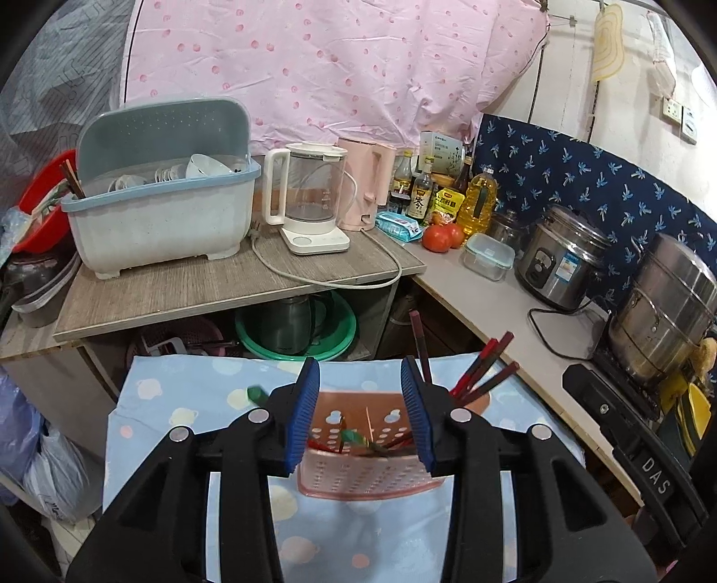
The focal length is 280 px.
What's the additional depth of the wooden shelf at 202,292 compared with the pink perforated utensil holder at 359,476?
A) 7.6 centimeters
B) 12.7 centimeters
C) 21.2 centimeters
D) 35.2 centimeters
C
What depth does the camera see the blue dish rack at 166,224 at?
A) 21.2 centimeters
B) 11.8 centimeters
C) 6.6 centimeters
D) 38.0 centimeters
D
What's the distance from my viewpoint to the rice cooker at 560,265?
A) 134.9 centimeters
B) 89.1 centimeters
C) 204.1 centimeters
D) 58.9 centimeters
D
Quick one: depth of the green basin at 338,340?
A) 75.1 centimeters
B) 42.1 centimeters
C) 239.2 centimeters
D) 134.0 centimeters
A
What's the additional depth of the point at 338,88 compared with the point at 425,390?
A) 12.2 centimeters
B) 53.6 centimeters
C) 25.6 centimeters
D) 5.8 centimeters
B
